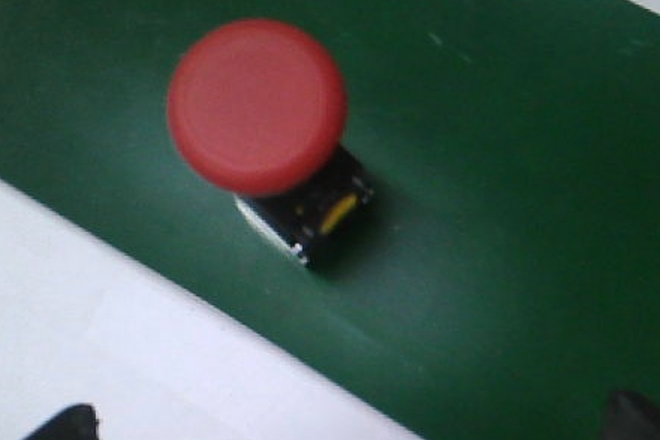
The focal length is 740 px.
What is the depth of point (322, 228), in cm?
20.6
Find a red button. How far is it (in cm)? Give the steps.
Pixel: (256, 92)
Opposite edges: (195, 44), (320, 169)
Apparent size = √((320 - 195)² + (169 - 44)²) = 177 px
Actual size ≈ 3.9 cm
Depth = focal length · actual size / apparent size = 740 · 3.9 / 177 = 16.3 cm
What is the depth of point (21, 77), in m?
0.240
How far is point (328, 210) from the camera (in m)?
0.202
